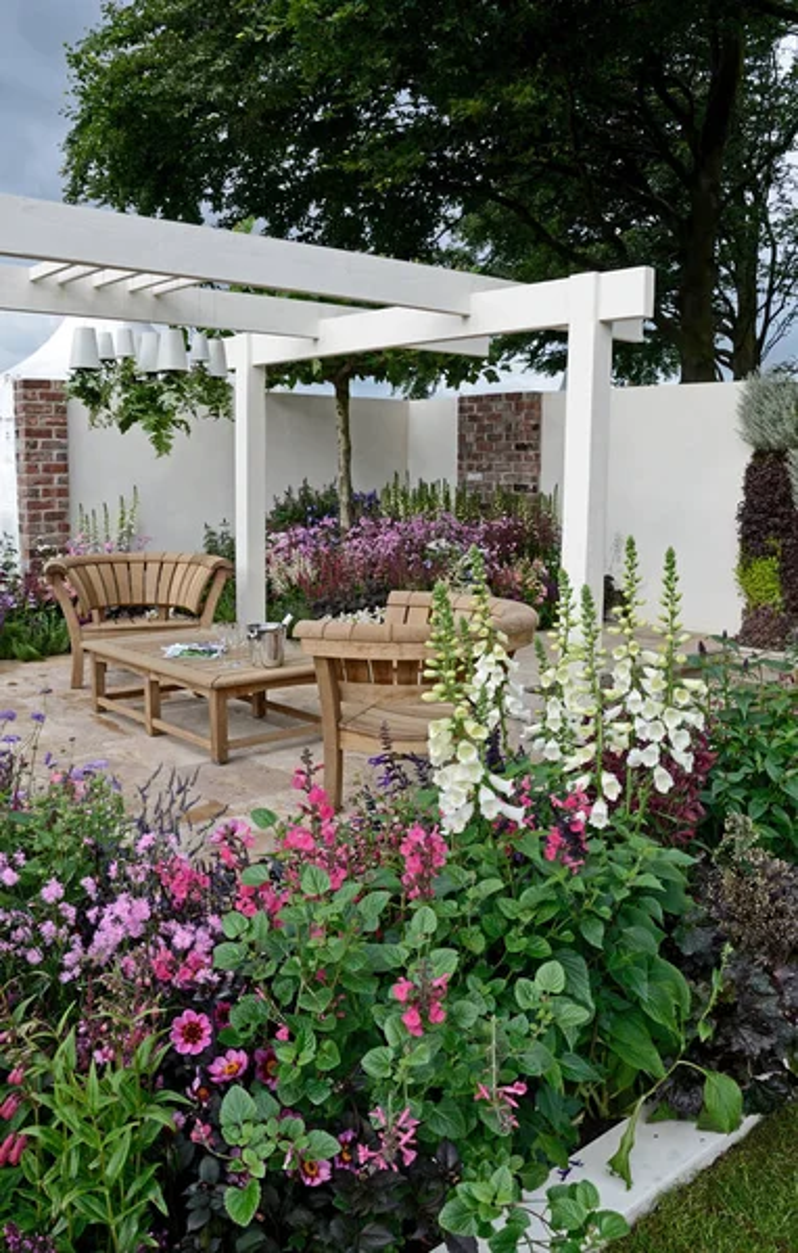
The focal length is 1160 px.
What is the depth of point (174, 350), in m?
6.12
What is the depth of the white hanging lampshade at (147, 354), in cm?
628.5
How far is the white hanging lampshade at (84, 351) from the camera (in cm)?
607.8
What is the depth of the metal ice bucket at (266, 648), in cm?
543.8
